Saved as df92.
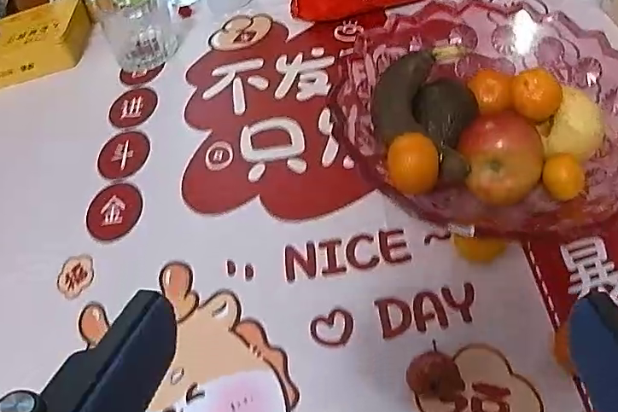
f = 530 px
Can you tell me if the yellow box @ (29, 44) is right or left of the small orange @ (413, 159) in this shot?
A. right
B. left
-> B.
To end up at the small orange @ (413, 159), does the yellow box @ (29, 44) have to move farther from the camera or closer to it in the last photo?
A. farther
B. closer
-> B.
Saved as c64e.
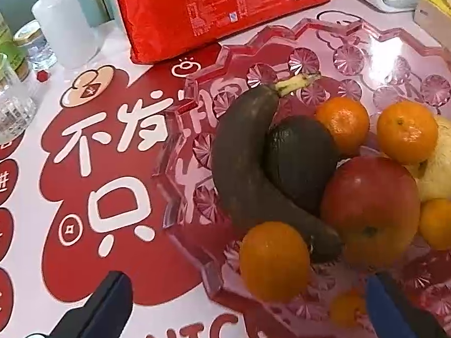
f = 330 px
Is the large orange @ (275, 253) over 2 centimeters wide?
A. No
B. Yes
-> B.
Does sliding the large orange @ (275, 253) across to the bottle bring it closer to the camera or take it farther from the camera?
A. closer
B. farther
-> B.
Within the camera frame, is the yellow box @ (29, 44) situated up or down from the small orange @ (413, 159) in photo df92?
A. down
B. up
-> B.
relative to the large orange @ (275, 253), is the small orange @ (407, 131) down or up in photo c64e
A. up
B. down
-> A.
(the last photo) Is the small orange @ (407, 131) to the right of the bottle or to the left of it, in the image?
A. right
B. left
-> A.
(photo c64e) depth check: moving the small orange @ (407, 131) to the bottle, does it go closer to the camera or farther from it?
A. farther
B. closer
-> A.
